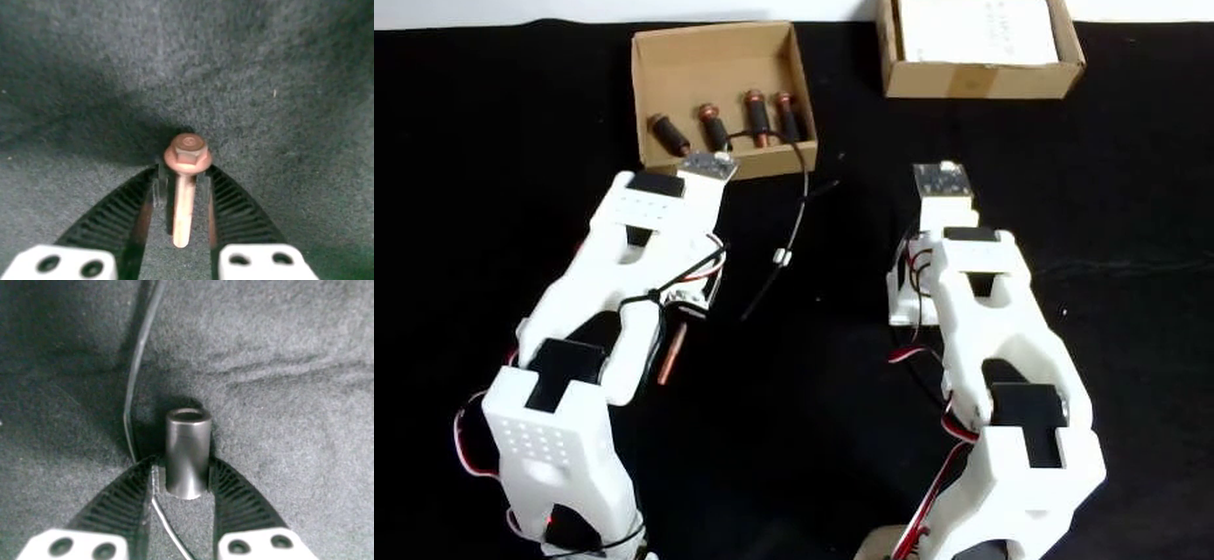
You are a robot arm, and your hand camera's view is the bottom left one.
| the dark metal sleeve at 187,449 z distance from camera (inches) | 4.7 |
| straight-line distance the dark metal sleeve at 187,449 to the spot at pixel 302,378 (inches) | 2.9 |
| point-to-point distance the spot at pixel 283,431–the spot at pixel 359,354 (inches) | 2.1 |
